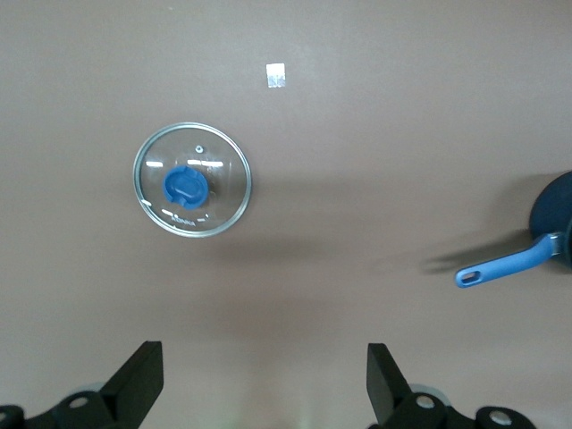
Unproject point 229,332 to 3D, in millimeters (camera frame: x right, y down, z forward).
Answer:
(-102, 195, 594)

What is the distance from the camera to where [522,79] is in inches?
19.82

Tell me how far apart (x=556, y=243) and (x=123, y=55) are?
66.3cm

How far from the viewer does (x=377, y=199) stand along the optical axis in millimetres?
543

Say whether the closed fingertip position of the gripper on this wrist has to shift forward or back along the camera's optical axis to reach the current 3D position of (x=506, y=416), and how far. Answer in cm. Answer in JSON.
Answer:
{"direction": "back", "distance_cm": 7.0}

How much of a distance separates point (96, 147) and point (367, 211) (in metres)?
0.417

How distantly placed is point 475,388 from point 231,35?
2.437 feet

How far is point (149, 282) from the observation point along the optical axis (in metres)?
0.561

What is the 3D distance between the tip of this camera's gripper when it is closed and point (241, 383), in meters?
0.525

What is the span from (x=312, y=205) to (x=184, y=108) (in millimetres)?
234

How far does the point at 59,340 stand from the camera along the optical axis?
582 millimetres

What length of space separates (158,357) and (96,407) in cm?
4.7

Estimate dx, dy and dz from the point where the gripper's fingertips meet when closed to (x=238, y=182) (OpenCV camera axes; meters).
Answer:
(-0.065, -0.115, 0.354)

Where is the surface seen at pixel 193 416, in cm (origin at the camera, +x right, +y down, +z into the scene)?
(-17.8, 37.1, 64.1)

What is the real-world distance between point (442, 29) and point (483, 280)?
0.353 metres

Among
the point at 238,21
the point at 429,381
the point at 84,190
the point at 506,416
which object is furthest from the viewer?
the point at 429,381

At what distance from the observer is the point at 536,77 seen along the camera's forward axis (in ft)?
1.651

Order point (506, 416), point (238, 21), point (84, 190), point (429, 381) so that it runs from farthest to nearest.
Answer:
point (429, 381) > point (84, 190) > point (238, 21) > point (506, 416)

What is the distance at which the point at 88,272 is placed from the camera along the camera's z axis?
1.807 ft

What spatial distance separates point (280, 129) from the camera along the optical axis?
505 mm

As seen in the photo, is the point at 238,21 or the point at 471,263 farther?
the point at 471,263

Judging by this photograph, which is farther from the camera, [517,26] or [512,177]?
[512,177]

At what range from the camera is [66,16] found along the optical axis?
45.1cm

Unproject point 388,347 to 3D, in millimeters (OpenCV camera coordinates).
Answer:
(179, 231, 620)

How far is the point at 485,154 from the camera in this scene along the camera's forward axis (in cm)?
53.1

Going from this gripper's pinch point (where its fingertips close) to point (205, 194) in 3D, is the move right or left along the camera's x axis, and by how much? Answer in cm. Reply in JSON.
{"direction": "left", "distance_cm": 10.3}
